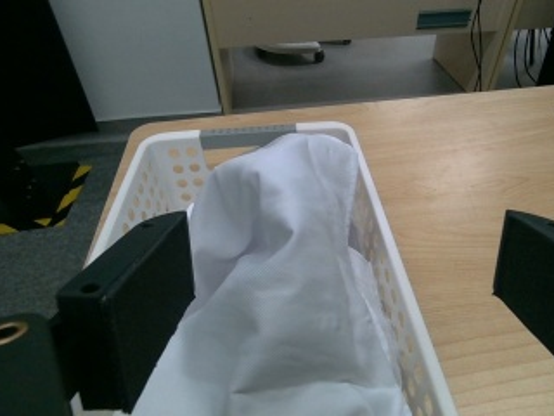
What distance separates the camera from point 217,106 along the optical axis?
1565mm

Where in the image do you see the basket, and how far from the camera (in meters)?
(388, 286), 0.207 meters

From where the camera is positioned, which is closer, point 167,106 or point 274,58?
point 167,106

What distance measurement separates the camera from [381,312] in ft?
0.674

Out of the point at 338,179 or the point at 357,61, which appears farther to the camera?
the point at 357,61

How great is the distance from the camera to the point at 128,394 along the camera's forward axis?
0.069 m

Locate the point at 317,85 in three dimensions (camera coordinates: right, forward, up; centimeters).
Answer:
(20.4, 185.0, 60.4)

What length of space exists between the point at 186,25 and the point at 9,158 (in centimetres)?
73.0

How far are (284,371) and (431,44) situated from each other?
2.504m

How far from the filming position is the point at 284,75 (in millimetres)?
1958

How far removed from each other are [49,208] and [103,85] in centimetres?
50.5

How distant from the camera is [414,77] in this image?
6.173ft

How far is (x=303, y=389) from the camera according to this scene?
139mm

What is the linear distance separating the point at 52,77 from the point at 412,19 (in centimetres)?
134.4

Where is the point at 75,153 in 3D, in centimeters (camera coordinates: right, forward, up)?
(-81.2, 157.8, 22.0)

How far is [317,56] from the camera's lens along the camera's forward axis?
6.778 feet

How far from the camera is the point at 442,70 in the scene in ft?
6.352

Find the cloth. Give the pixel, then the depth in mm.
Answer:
[284, 286], 136 mm

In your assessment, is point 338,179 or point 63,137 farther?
point 63,137
